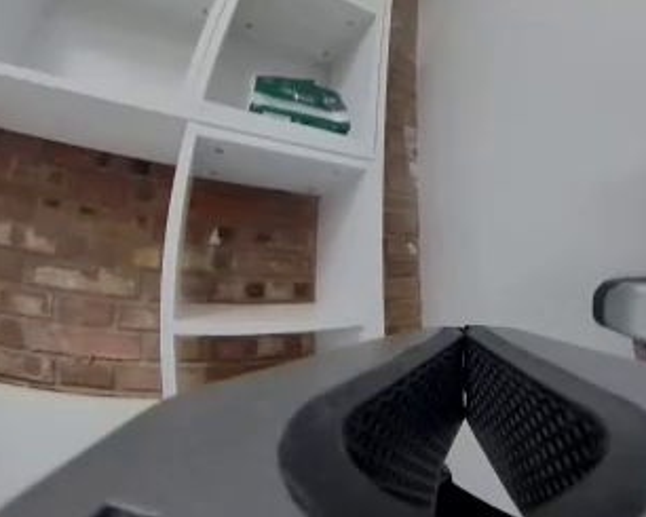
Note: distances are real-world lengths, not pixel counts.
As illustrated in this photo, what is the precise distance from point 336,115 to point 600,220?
51.1 cm

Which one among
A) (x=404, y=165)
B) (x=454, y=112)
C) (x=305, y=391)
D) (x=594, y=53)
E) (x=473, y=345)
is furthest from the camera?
(x=404, y=165)

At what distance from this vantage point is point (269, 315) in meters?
0.549

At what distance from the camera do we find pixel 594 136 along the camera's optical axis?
0.407 m

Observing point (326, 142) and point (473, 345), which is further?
point (326, 142)

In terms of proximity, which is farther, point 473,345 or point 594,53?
point 594,53

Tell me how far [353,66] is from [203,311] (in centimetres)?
54.3

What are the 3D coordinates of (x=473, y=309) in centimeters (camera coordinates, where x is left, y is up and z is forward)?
(-34.8, -13.8, 72.8)

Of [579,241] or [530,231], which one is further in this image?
[530,231]

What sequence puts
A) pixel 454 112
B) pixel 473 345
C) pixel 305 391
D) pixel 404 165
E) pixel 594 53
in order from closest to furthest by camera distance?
1. pixel 305 391
2. pixel 473 345
3. pixel 594 53
4. pixel 454 112
5. pixel 404 165

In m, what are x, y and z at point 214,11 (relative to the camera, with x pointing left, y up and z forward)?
(0.200, 0.352, 0.423)

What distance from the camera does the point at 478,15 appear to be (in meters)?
0.664

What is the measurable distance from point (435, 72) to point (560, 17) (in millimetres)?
454

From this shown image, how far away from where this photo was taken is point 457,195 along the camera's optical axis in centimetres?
77.0

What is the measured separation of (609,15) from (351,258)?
28.22 inches

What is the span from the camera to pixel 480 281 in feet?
2.310

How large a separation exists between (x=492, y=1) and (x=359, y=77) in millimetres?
526

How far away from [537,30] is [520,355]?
0.804 m

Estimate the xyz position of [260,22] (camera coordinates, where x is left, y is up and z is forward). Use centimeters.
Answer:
(17.6, 48.5, 60.5)

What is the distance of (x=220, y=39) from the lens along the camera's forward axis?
42.8 centimetres

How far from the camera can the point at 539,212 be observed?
54.2cm

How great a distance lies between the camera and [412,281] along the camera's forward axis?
91.5 cm

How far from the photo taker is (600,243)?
423 mm
